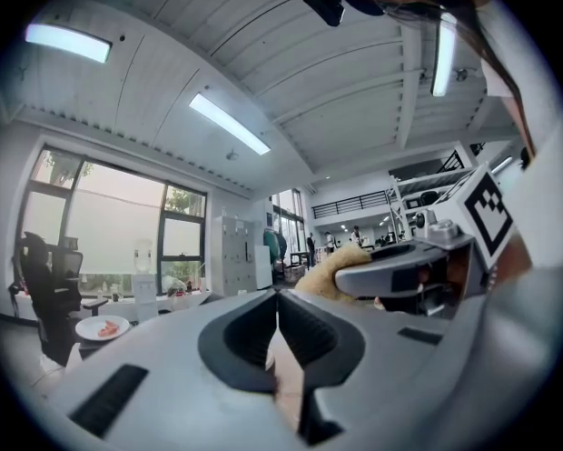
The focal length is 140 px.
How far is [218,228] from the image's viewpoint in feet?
8.36

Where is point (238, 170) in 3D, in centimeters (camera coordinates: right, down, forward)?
(-97.1, -124.3, 287.4)

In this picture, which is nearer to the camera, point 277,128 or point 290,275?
point 277,128

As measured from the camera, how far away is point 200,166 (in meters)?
2.50

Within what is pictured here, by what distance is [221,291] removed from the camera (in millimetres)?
2246

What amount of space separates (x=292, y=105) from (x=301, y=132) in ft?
1.70

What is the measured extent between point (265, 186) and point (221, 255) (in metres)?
2.19

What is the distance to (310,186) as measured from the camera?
5.13m

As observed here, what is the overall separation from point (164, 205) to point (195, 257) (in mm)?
1250

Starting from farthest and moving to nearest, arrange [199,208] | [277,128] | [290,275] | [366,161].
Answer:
[290,275], [199,208], [366,161], [277,128]

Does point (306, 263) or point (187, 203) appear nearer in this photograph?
point (187, 203)

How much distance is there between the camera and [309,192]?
17.381 feet

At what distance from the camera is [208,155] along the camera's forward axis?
2240 mm

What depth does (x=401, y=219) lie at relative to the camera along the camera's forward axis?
1693 millimetres

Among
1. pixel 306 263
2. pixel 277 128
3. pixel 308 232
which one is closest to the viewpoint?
pixel 277 128

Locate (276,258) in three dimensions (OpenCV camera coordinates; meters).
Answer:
(-0.136, 0.910, 3.684)

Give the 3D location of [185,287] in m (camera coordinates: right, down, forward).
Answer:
(-1.747, 1.155, 2.077)

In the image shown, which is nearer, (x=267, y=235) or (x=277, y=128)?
(x=277, y=128)

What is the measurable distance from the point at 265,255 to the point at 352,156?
120.55 inches

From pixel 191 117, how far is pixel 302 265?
4.06 m

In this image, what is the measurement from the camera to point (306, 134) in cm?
202.2

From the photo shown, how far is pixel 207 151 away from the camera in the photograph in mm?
2123

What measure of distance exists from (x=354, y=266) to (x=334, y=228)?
525.8 cm
